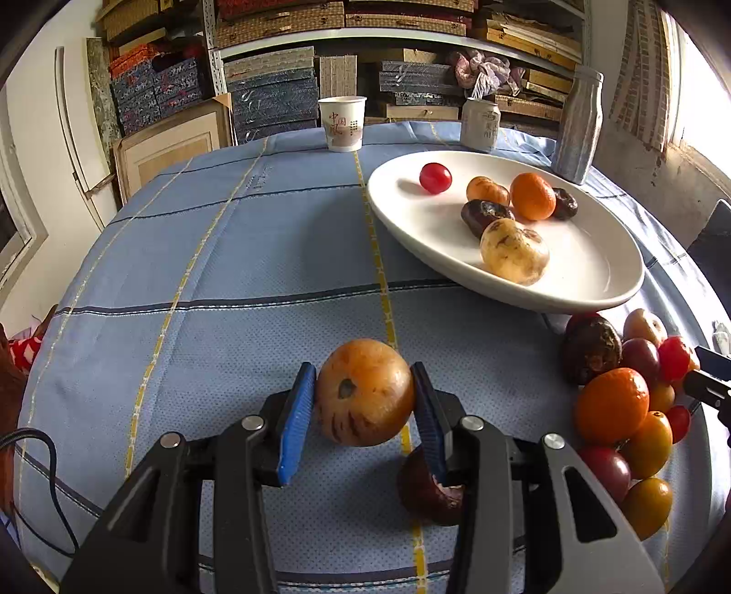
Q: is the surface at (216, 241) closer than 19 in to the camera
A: Yep.
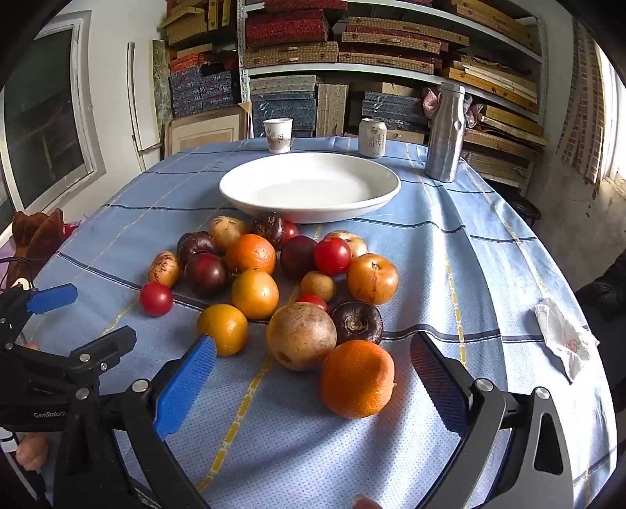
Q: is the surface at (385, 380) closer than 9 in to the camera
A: Yep.
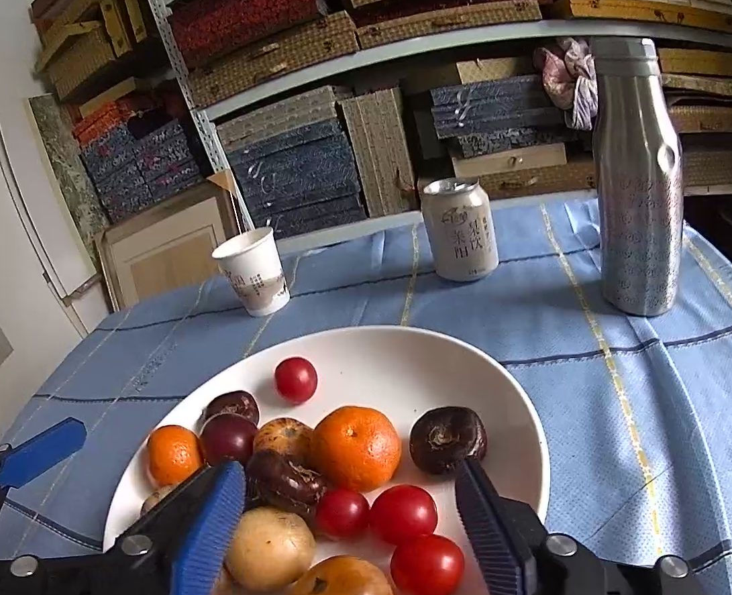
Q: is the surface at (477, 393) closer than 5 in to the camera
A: Nope.
